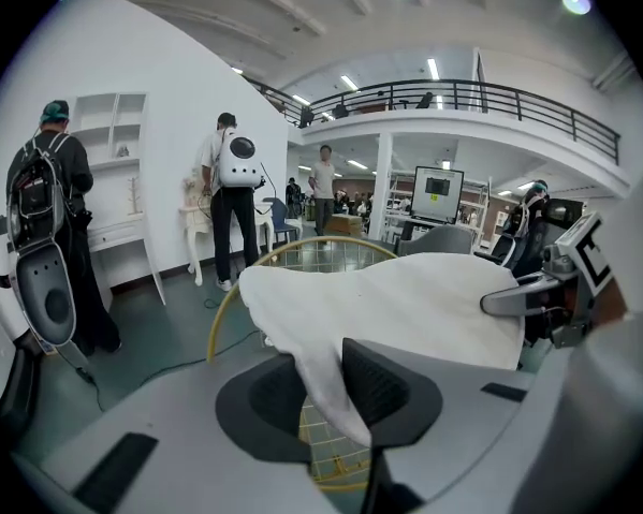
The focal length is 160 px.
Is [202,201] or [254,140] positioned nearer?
[202,201]

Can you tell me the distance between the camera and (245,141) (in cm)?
99.8

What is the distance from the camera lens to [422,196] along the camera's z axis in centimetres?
122.8

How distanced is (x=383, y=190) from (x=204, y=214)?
2897 mm

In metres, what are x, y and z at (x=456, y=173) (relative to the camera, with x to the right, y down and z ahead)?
(1.090, -0.686, 1.008)

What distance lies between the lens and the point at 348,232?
372.9 cm

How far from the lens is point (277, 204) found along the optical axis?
7.188ft

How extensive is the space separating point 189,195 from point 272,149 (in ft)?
4.114

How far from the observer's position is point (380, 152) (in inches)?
106.77

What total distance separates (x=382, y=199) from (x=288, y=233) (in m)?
1.908

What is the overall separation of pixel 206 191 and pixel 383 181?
2.853 m

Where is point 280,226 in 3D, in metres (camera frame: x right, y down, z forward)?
(-0.538, -0.398, 2.097)

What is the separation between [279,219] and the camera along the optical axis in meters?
2.214

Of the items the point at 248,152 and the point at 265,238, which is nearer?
the point at 248,152

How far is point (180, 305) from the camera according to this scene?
1056 millimetres

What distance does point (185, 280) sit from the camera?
140.1 centimetres

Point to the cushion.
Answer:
(408, 305)

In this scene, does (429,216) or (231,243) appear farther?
(231,243)
